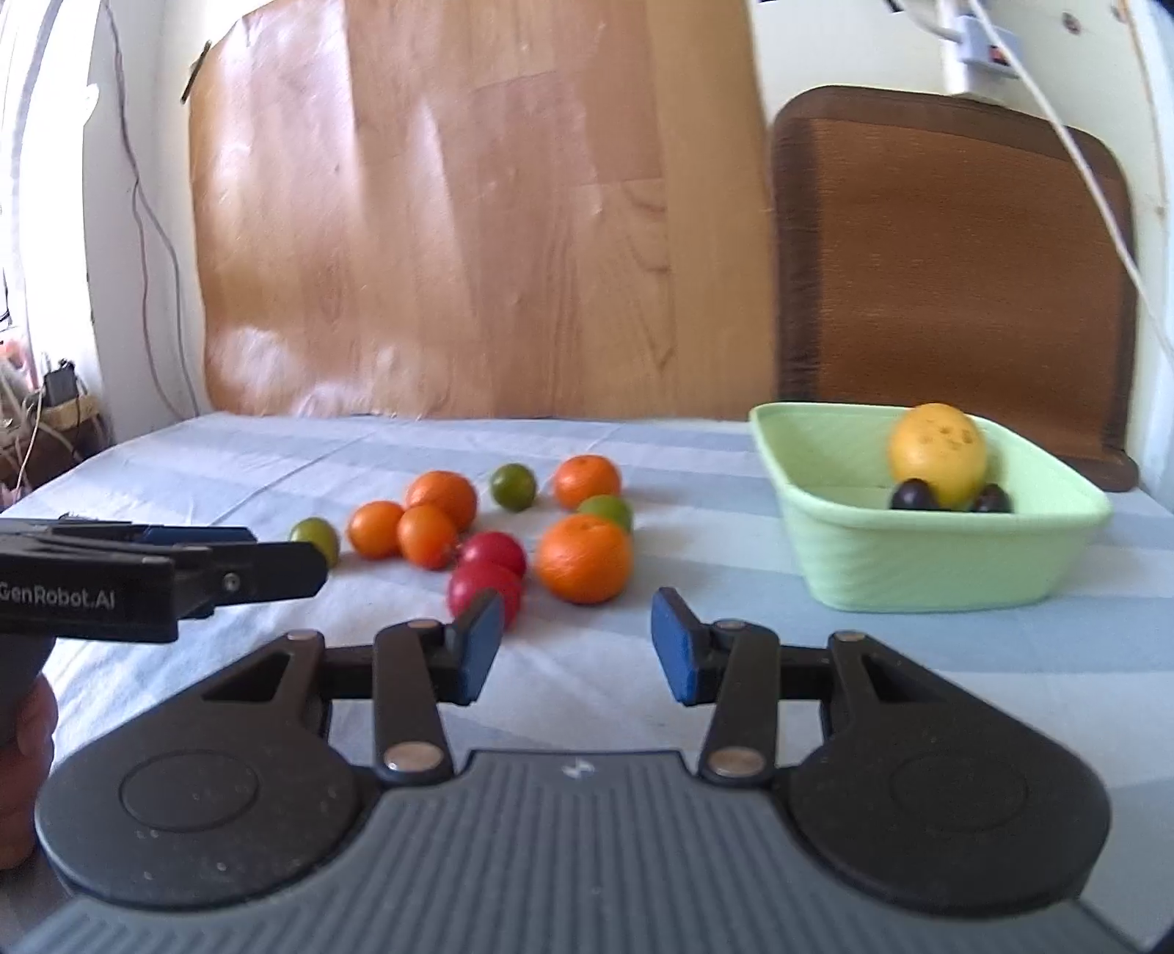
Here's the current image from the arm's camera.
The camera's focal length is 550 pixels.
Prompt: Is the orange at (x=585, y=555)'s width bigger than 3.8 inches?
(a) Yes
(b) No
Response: b

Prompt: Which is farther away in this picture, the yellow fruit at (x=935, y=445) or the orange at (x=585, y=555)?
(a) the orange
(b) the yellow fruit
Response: b

